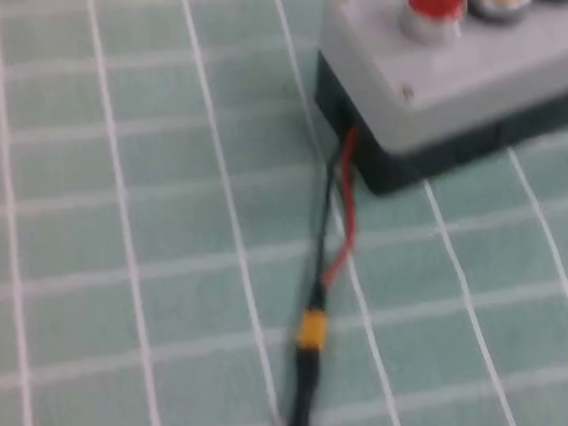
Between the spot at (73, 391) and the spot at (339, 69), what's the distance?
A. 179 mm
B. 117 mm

A. 179 mm

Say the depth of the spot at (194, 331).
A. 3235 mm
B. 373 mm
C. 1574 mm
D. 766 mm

B. 373 mm

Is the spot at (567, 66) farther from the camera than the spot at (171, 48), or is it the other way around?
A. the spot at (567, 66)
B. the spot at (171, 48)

B. the spot at (171, 48)

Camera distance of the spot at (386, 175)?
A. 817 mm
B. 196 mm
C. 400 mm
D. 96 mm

C. 400 mm

